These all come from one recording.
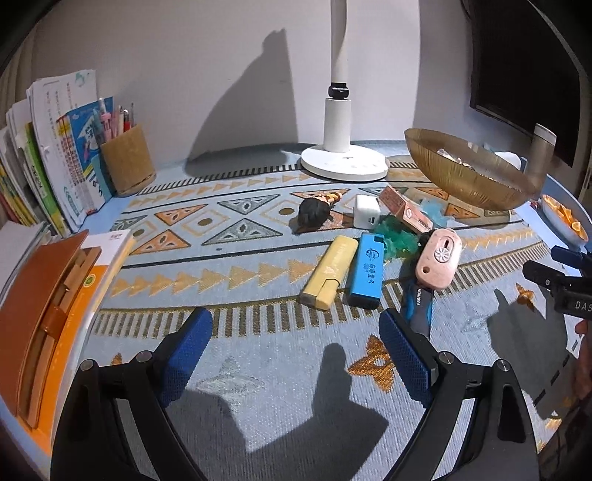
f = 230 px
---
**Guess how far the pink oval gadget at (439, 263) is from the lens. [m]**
about 0.158 metres

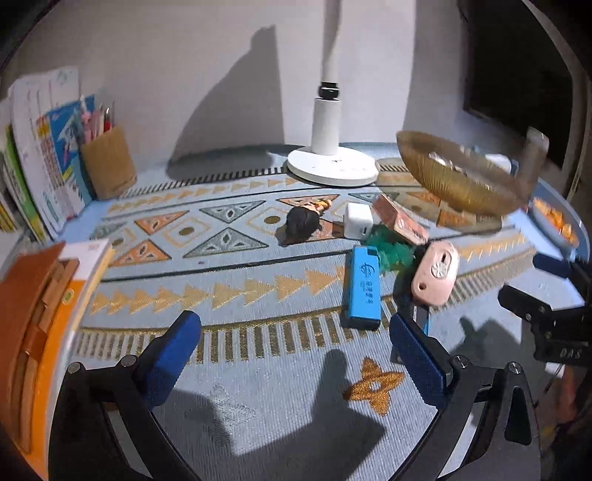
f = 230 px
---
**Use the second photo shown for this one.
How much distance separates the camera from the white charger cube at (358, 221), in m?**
about 0.214 metres

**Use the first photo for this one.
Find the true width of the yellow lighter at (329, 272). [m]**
about 0.025 metres

